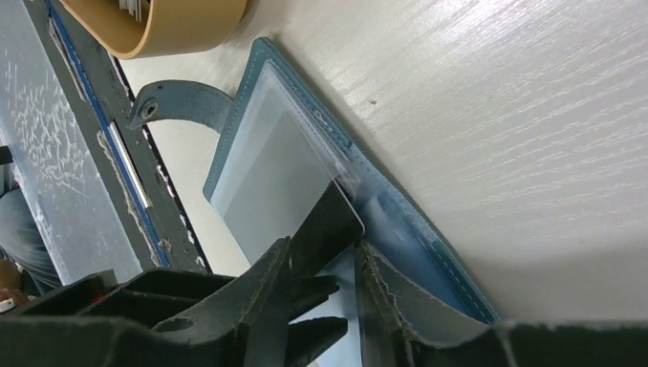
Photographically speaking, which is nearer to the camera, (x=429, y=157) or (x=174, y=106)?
(x=429, y=157)

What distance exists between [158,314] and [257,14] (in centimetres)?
12.0

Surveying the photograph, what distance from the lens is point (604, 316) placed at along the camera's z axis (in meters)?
0.104

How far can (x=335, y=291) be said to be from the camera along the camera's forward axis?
0.160 m

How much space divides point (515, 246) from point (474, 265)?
0.015m

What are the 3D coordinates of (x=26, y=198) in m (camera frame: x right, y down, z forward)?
(-0.502, 0.025, 0.695)

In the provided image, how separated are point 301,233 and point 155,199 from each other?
167mm

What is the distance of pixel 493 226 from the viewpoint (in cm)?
11.8

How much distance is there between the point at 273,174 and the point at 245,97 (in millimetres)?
35

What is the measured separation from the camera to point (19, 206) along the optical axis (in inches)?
29.11

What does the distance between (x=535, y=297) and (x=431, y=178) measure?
45mm

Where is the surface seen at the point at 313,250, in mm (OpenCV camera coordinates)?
(-4, 27, 164)

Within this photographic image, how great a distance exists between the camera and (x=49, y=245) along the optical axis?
66.6 cm

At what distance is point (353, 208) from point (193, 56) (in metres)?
0.119

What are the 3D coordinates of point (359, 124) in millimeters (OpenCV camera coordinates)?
(12, -20, 143)

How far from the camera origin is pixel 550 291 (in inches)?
4.40

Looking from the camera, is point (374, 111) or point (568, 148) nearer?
point (568, 148)

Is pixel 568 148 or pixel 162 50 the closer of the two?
pixel 568 148

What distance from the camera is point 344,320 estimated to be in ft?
0.533

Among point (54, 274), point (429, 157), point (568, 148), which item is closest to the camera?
point (568, 148)

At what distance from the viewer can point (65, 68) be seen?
341mm

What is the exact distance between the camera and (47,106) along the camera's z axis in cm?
41.7

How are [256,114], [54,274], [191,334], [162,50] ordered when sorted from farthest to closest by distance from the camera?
[54,274]
[256,114]
[162,50]
[191,334]
